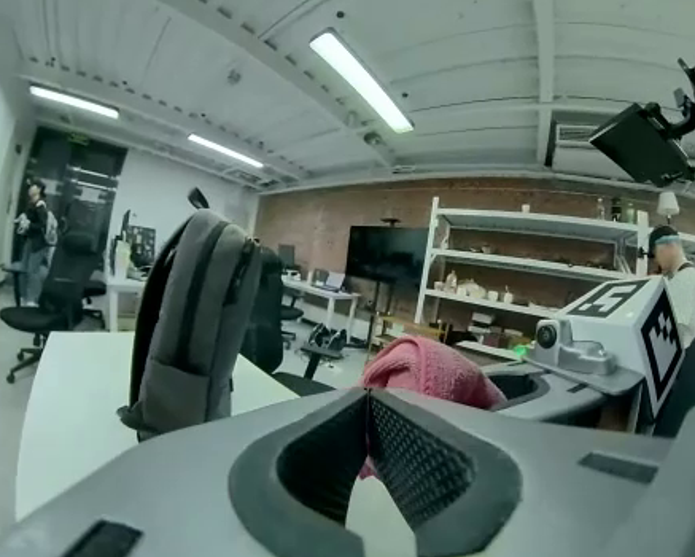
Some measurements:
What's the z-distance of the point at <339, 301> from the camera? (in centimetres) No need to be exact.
Close to 391 cm.
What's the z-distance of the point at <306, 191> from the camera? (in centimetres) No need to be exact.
Close to 470 cm.
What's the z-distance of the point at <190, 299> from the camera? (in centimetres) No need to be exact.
Close to 31 cm.
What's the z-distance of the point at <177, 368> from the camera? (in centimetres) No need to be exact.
Close to 31 cm.
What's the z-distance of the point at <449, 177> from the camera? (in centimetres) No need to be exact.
Close to 292 cm.
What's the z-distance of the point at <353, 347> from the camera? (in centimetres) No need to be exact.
Close to 337 cm.
